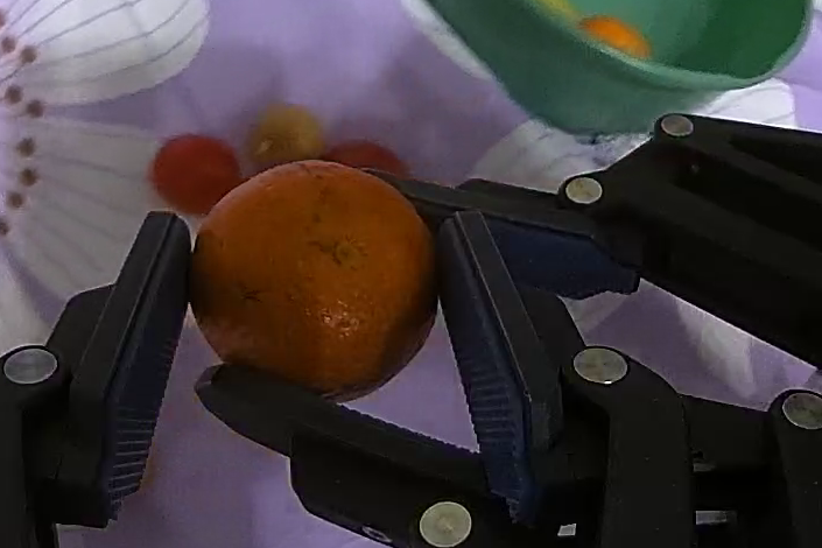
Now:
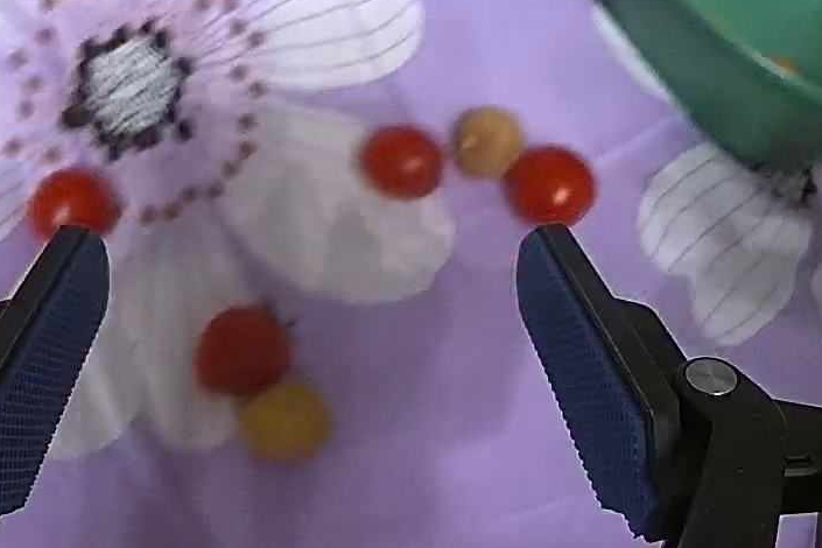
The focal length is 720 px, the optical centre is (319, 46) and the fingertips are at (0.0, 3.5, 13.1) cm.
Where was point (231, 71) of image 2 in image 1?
[5, 94]
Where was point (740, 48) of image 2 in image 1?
[553, 18]
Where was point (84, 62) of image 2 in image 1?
out of view
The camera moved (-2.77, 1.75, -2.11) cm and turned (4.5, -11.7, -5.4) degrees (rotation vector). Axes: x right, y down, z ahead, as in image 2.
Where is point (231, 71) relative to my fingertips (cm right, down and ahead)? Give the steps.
Same point in image 1: (5, 94)
Lens distortion: too large to triangulate
Depth ~ 26.6 cm
Right of the camera = (x - centre x) * depth / focal length = (231 - 319) * 26.6 / 720 = -3.3 cm
Down from the camera = (y - centre y) * depth / focal length = (71 - 46) * 26.6 / 720 = 0.9 cm
From the fingertips = (right, down, depth) - fingertips = (-3.3, 0.9, 26.6) - (0.0, 3.5, 13.1) = (-3.3, -2.6, 13.5) cm
Is that point where the fingertips would close? no
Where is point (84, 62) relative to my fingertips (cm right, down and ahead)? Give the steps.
Same point in image 1: out of view, so can't triangulate
Depth ~ 25.0 cm
Right of the camera ~ -8.5 cm
Down from the camera ~ 0.6 cm
From the fingertips = (right, down, depth) - fingertips = (-8.5, 0.6, 25.0) - (0.0, 3.5, 13.1) = (-8.5, -2.9, 11.9) cm
Is that point where the fingertips would close? no
